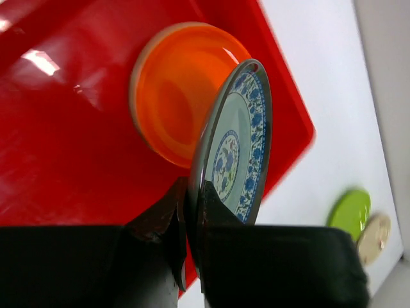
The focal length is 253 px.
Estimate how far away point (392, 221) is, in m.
0.736
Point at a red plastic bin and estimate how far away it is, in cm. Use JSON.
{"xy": [57, 141], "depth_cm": 24.7}
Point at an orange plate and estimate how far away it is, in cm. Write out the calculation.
Location: (176, 90)
Edges: (147, 144), (211, 26)
Size in pixels = sqrt((211 - 147)^2 + (144 - 26)^2) = 134 px
Actual size ≈ 13.3 cm
Depth = focal length * actual size / size in pixels = 253 * 13.3 / 134 = 25.1 cm
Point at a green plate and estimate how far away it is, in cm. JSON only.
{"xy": [349, 215], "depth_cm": 58.0}
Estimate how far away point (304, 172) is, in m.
0.462
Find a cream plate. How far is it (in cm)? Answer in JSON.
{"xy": [375, 237], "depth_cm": 68.7}
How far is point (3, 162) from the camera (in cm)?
22.9
